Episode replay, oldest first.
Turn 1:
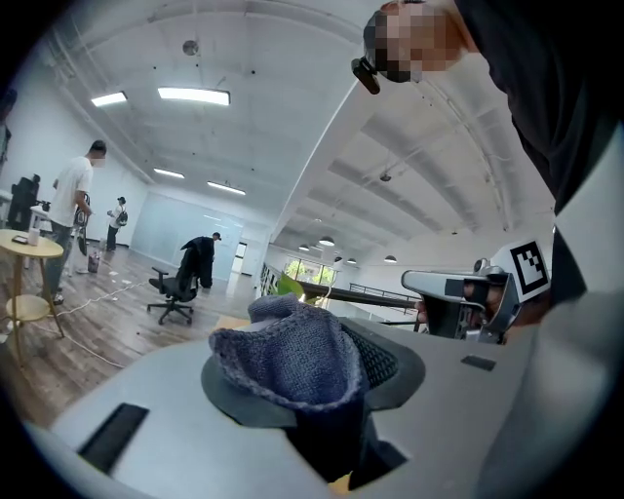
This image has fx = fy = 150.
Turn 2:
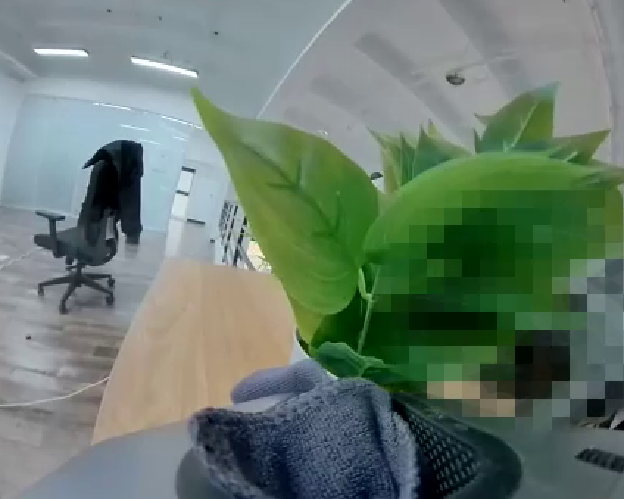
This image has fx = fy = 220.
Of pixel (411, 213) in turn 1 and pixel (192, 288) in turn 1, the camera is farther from pixel (411, 213) in turn 1.
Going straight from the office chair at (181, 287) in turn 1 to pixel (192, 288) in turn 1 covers 0.6 feet.
